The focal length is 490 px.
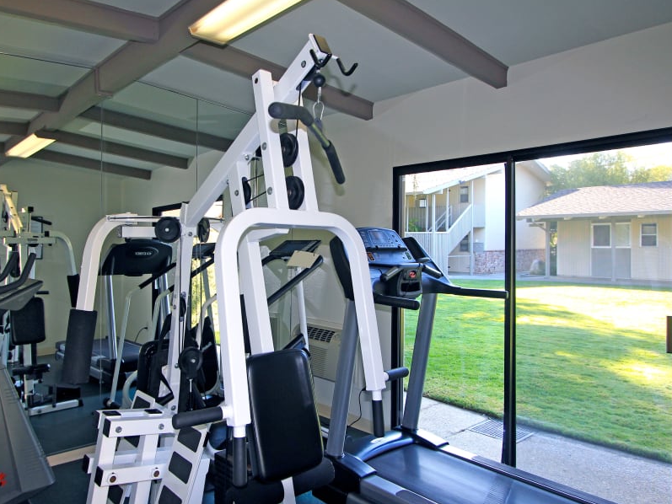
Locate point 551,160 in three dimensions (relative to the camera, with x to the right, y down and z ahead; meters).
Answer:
(1.37, -0.59, 3.23)

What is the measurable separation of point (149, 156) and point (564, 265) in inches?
135

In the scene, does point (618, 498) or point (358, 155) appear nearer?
point (618, 498)

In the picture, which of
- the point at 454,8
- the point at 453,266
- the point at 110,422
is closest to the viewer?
the point at 110,422

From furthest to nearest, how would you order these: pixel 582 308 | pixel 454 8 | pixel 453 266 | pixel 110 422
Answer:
pixel 453 266
pixel 582 308
pixel 454 8
pixel 110 422

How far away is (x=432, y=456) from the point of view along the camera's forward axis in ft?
10.0

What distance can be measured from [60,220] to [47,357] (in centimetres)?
157

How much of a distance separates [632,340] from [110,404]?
320 centimetres

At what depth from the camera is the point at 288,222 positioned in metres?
1.58

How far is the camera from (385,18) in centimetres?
248

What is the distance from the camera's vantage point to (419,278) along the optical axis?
2.83 m

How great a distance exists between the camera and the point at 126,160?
13.4 ft

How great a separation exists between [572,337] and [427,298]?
91cm

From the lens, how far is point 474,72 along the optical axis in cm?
307

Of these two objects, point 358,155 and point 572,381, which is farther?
point 358,155

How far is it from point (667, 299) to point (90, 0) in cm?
354

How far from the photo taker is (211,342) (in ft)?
8.17

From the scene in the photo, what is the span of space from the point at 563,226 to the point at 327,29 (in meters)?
1.91

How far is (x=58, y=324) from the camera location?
4487 millimetres

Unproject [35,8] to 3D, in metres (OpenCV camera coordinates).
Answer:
(-1.57, -1.27, 2.46)

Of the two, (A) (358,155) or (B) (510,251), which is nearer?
(B) (510,251)

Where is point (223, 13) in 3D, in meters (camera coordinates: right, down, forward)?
(-0.57, -1.21, 2.44)

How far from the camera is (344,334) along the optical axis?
293 cm
